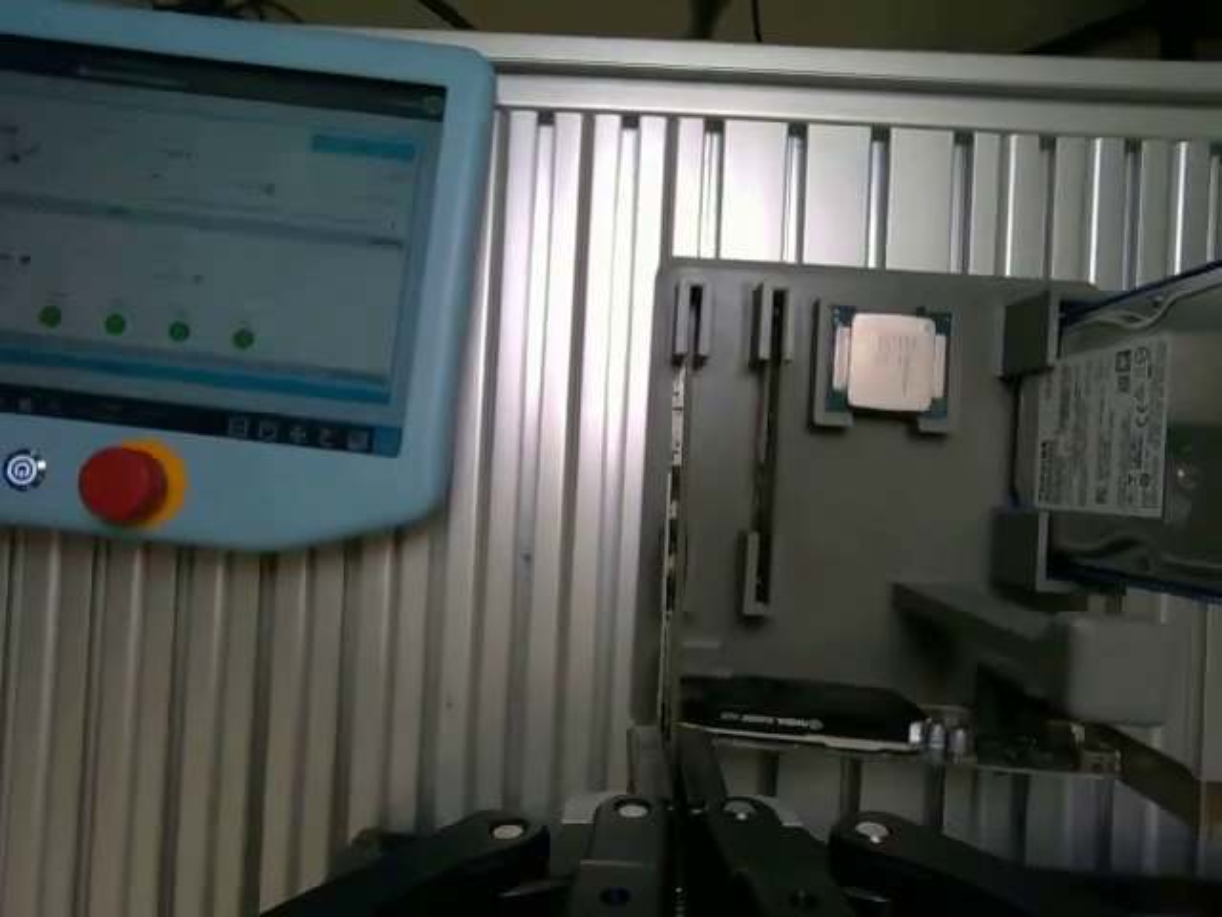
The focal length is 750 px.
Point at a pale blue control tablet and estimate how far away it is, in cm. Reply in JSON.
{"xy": [243, 201], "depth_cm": 32.8}
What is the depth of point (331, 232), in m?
0.326
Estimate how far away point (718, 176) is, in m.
0.357
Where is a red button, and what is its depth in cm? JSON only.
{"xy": [121, 482], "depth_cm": 29.7}
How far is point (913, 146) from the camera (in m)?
0.355
